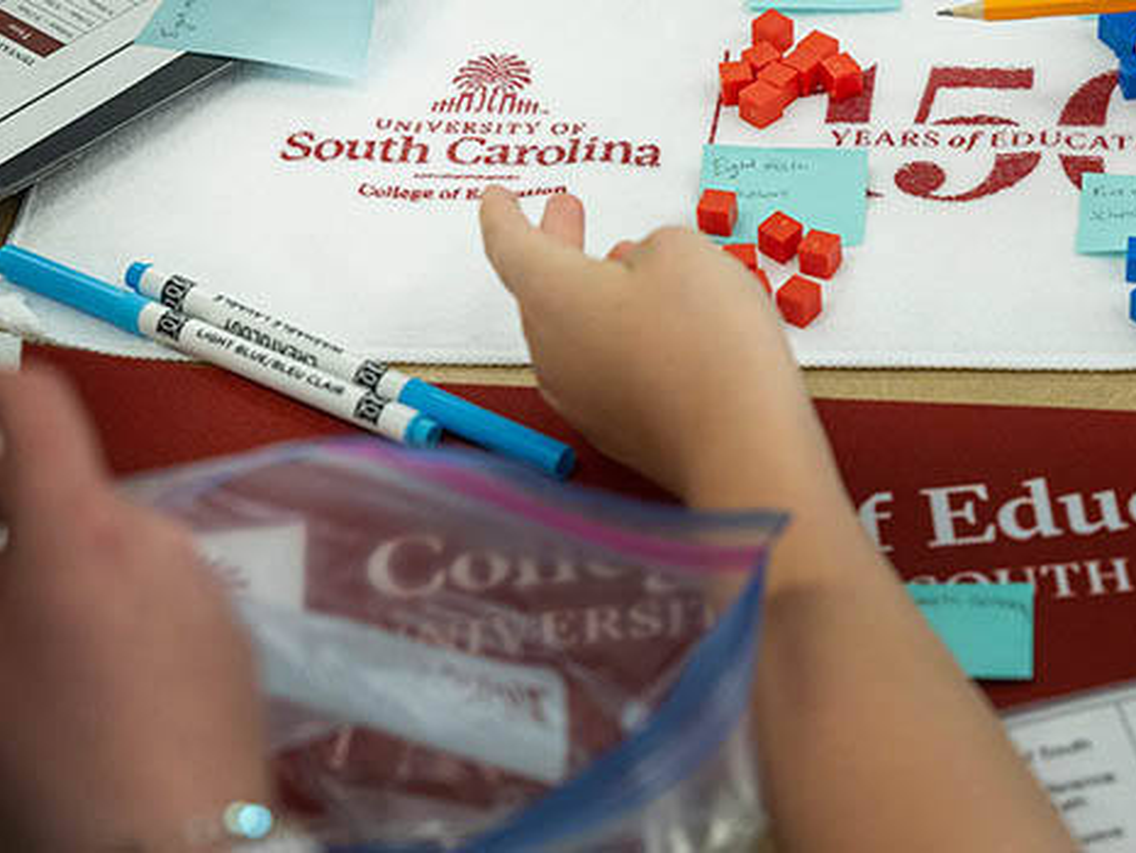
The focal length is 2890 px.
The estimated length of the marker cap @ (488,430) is 2 in.
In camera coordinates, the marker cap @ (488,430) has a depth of 31 in.
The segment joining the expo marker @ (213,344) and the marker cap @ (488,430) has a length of 3 in.
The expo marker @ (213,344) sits 32 in from the camera.
